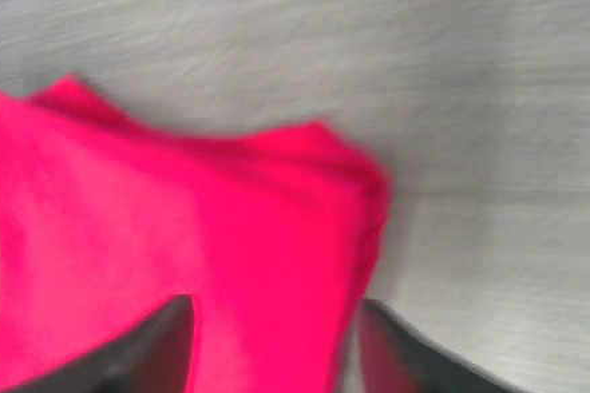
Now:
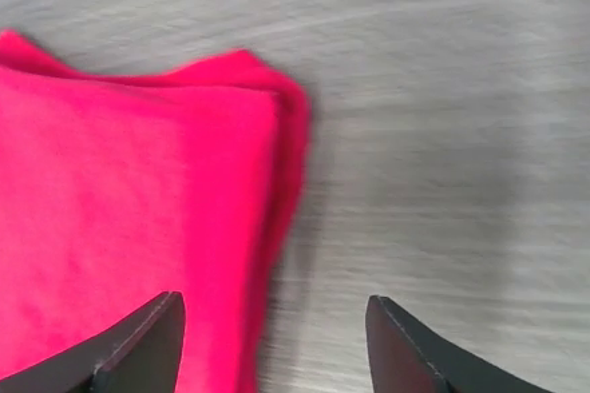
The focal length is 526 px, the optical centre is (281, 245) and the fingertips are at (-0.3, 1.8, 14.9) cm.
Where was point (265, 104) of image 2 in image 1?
[350, 189]
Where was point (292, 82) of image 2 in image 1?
[371, 157]
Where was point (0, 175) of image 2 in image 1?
[69, 226]
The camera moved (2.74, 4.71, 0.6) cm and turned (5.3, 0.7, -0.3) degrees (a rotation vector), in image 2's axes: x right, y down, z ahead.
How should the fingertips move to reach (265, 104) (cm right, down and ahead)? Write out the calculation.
Same point in image 1: (350, 189)
Lens distortion: small
Without the rotation = (350, 189) rotated by (-5.3, -0.7, 0.3) degrees = (343, 238)
Parallax in y = 238 - 104 = 134 px
Pixels from centre = 238 - 245 = -7 px
Depth = (focal length × move down - pixels from centre × move ahead) / parallax = (526 × 4.71 - (-7) × 0.6) / 134 = (2477.46 - (-4.2)) / 134 = 2481.66 / 134 = 18.5 cm
Right of the camera = (x - centre x) × depth / focal length = (265 - 281) × 18.5 / 526 = -0.6 cm
Down from the camera = (y - centre y) × depth / focal length = (104 - 245) × 18.5 / 526 = -5.0 cm
From the fingertips = (right, down, depth) - fingertips = (-0.6, -5.0, 18.5) - (-0.3, 1.8, 14.9) = (-0.3, -6.8, 3.6) cm
Between the fingers? no
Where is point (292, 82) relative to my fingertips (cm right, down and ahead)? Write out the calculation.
Same point in image 1: (371, 157)
Lens distortion: small
Without the rotation = (371, 157) rotated by (-5.3, -0.7, 0.3) degrees = (364, 207)
Parallax in y = 207 - 82 = 125 px
Pixels from centre = 207 - 245 = -38 px
Depth = (focal length × move down - pixels from centre × move ahead) / parallax = (526 × 4.71 - (-38) × 0.6) / 125 = (2477.46 - (-22.8)) / 125 = 2500.26 / 125 = 20.0 cm
Right of the camera = (x - centre x) × depth / focal length = (292 - 281) × 20.0 / 526 = 0.4 cm
Down from the camera = (y - centre y) × depth / focal length = (82 - 245) × 20.0 / 526 = -6.2 cm
From the fingertips = (right, down, depth) - fingertips = (0.4, -6.2, 20.0) - (-0.3, 1.8, 14.9) = (0.7, -8.0, 5.1) cm
Between the fingers? no
